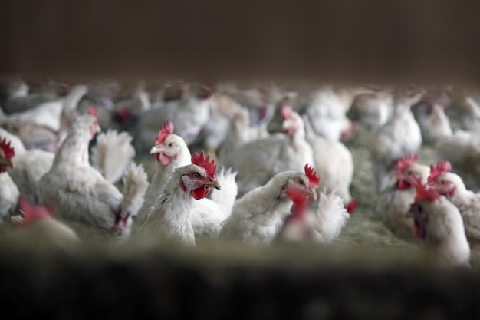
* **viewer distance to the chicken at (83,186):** 2.6 m
